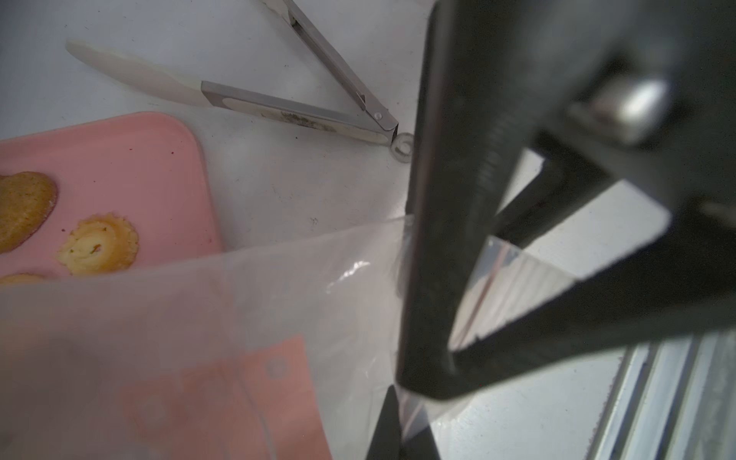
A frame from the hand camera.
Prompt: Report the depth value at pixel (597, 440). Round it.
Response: 0.18 metres.

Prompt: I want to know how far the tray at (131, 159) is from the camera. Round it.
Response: 0.18 metres.

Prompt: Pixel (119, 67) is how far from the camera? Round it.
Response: 0.20 metres.

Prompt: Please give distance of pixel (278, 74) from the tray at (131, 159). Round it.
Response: 0.12 metres.

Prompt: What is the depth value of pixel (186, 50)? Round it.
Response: 0.21 metres.

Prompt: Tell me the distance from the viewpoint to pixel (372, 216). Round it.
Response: 0.19 metres.

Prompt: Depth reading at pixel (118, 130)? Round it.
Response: 0.19 metres.

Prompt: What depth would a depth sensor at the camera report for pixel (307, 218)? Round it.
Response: 0.19 metres.

